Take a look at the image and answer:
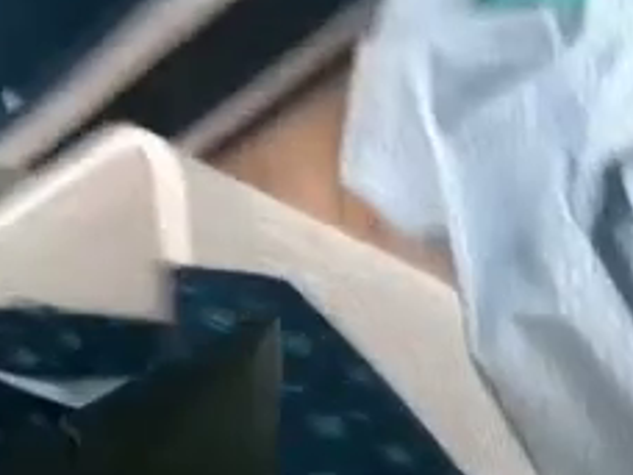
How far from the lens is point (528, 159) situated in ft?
1.034

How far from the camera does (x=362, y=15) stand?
43.5cm

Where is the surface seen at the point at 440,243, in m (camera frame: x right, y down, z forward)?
(0.046, 0.002, 0.328)

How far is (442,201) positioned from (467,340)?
0.048 m

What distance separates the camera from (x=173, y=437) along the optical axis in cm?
7.7

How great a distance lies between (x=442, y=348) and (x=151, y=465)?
214 mm

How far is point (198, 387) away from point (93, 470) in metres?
0.016

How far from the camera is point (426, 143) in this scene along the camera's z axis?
1.081ft

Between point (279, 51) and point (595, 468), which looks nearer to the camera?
point (595, 468)

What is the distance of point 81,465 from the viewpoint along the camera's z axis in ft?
0.236

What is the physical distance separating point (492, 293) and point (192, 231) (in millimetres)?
107

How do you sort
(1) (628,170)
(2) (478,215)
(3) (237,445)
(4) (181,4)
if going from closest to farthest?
(3) (237,445) → (1) (628,170) → (2) (478,215) → (4) (181,4)

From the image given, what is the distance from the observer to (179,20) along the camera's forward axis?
408mm

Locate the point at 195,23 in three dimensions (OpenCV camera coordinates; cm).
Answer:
(-5.3, -9.7, 41.6)

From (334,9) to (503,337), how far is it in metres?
0.213

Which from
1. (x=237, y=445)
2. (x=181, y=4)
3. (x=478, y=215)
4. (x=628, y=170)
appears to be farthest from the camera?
(x=181, y=4)

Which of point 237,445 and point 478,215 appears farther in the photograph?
point 478,215

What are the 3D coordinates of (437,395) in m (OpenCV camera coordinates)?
(0.036, 0.047, 0.267)

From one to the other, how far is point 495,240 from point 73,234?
0.129m

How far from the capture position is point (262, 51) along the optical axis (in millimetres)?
440

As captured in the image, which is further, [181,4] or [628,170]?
[181,4]

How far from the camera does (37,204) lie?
0.253 m

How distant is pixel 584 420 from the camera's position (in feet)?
0.851
